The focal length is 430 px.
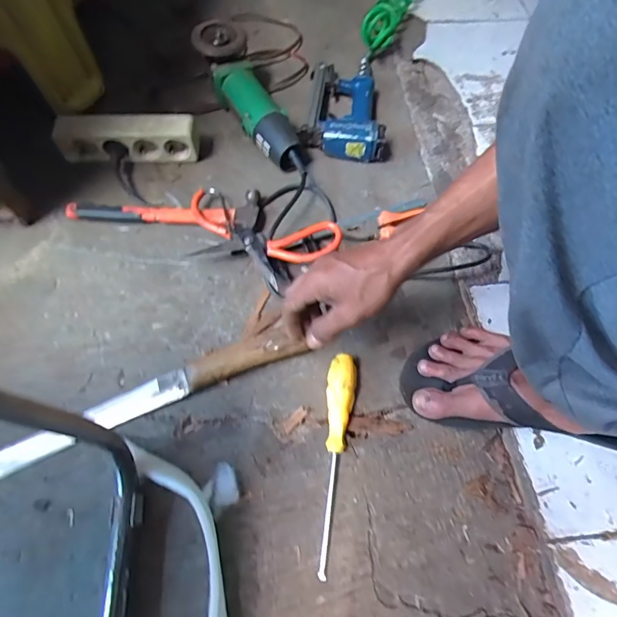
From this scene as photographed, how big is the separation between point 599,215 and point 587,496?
1.217 feet

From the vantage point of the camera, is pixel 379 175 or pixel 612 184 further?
pixel 379 175

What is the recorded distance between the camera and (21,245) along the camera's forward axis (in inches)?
22.47

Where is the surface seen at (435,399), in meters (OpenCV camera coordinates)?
(0.141, 0.101, 0.475)

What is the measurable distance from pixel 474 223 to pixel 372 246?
9.2 centimetres

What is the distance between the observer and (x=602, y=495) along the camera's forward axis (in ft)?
1.459

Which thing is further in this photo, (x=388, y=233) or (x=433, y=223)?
(x=388, y=233)

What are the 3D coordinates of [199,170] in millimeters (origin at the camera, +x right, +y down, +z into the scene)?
(-165, -208, 644)

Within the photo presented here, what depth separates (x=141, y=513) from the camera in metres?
0.416

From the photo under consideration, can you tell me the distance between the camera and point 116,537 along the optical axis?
1.318ft

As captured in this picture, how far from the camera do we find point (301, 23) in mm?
814

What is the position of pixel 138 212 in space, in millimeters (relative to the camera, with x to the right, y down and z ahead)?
(-233, -132, 586)

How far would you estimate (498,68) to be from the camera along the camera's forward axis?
776 millimetres

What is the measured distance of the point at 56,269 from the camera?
562 mm

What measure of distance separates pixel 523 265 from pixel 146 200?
515mm

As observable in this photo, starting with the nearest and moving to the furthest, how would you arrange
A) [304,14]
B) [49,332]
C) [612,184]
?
[612,184]
[49,332]
[304,14]

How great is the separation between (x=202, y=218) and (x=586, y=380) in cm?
46.7

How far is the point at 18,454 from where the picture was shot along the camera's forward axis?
0.417 meters

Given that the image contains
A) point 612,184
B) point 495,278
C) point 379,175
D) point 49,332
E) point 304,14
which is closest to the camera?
point 612,184

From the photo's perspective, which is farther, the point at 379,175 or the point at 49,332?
the point at 379,175

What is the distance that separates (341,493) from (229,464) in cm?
12.2

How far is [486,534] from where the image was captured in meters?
0.439

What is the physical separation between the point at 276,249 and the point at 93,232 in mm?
256
